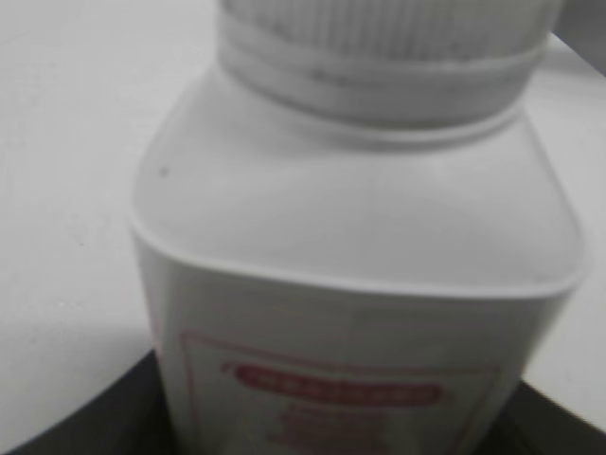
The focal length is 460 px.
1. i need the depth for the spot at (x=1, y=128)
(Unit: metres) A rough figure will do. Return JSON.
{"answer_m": 0.22}
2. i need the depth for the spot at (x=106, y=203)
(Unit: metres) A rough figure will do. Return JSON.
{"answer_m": 0.19}
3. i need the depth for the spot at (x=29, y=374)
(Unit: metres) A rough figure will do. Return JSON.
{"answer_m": 0.13}
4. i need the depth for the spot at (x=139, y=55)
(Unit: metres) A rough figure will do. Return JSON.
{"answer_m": 0.30}
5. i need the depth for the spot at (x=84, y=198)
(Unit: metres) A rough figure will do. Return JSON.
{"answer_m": 0.19}
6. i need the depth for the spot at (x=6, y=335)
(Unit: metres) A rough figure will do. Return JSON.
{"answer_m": 0.14}
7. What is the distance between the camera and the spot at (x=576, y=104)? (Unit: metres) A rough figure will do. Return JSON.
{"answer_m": 0.32}
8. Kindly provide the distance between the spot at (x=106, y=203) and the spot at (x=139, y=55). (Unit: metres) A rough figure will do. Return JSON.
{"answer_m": 0.15}
